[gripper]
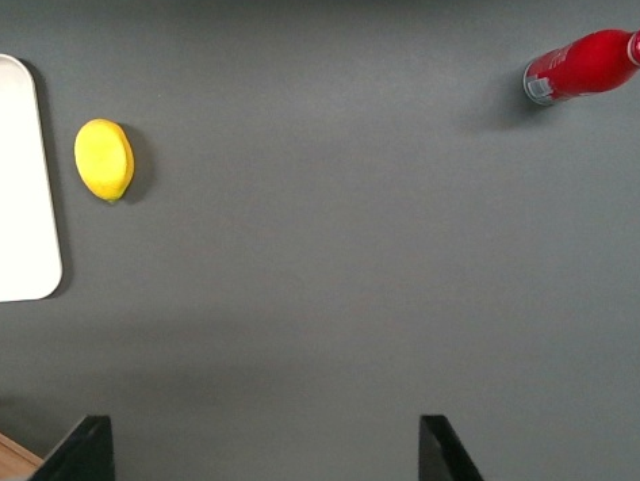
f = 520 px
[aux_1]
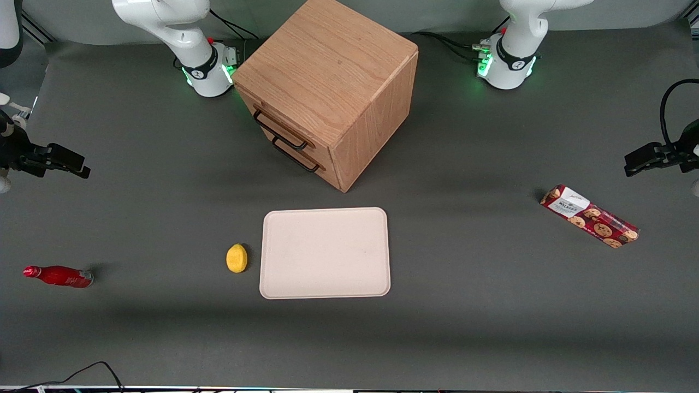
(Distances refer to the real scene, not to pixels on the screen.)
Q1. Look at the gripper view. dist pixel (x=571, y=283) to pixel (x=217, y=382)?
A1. 42.7cm

